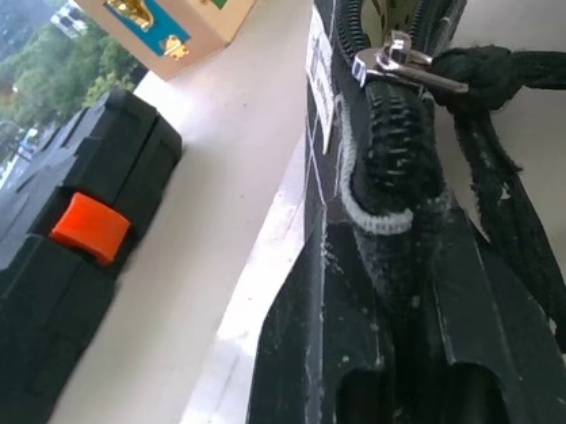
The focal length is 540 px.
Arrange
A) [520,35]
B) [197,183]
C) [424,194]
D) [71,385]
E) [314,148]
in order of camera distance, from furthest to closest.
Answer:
1. [197,183]
2. [71,385]
3. [520,35]
4. [314,148]
5. [424,194]

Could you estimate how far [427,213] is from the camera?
0.07 metres

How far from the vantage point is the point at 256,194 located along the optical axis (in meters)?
0.28

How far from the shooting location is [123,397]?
247mm

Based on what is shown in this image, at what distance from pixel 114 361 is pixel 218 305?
0.07m

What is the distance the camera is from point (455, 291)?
6.6cm

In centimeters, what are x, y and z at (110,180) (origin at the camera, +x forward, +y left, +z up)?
(32.9, 10.0, 1.9)

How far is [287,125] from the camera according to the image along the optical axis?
300mm

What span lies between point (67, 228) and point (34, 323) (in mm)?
49

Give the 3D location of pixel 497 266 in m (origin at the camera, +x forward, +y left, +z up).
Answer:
(0.071, -0.029, -0.007)

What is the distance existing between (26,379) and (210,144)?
0.17m

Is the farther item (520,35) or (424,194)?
(520,35)

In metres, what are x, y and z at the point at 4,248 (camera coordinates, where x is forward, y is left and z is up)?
(0.309, 0.149, -0.019)

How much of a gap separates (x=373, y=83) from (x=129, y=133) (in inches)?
11.55

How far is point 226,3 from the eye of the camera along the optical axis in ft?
1.54

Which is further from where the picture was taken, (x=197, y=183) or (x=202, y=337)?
(x=197, y=183)

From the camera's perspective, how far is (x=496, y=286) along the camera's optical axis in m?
0.07

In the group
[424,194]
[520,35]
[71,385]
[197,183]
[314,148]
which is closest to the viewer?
[424,194]

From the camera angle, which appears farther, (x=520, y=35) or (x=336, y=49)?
(x=520, y=35)

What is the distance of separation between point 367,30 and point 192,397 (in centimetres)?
16.1

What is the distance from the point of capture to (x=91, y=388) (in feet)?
0.89

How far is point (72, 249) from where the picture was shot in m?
0.30
